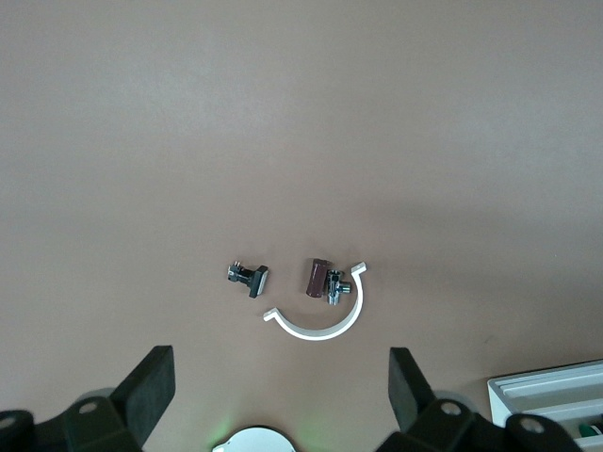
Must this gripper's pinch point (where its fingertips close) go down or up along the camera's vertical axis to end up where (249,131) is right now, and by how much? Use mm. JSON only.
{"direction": "up", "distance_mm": 220}

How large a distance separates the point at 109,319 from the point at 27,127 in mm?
352

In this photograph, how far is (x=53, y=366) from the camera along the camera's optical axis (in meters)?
0.688

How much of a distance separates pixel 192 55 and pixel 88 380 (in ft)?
2.046

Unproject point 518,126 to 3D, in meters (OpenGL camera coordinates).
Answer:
(0.336, 0.162, -0.568)

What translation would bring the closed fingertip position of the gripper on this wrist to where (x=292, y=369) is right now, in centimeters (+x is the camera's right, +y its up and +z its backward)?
(-1.2, -19.6, -51.1)

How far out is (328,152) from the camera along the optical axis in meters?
0.585

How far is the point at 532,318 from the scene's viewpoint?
0.641 m

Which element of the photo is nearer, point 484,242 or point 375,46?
point 375,46

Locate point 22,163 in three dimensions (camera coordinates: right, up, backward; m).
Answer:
(-0.471, 0.111, -0.603)

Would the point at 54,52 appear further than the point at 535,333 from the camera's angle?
No

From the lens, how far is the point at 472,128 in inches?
22.48

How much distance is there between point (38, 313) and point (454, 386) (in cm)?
78.0

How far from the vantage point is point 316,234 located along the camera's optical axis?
0.617m

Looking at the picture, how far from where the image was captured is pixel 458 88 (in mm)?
558

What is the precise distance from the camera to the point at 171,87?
0.570 meters

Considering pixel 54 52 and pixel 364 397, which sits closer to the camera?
pixel 54 52

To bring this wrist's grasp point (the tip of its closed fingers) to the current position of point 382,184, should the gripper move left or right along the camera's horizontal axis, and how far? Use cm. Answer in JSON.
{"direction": "right", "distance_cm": 13.7}

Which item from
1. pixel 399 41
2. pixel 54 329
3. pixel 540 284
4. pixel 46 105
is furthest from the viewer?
pixel 54 329

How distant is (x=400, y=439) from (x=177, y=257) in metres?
0.599

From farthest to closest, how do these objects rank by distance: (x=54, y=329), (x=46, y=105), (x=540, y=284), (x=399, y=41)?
(x=54, y=329)
(x=540, y=284)
(x=46, y=105)
(x=399, y=41)

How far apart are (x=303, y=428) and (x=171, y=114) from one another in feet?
2.033

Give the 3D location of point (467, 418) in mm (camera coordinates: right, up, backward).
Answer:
(45, -52, -100)

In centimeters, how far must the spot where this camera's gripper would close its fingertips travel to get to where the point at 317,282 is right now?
44.7

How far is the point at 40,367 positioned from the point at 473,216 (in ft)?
2.743

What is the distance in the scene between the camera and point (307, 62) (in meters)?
0.557

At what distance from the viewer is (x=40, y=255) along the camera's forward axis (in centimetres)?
63.9
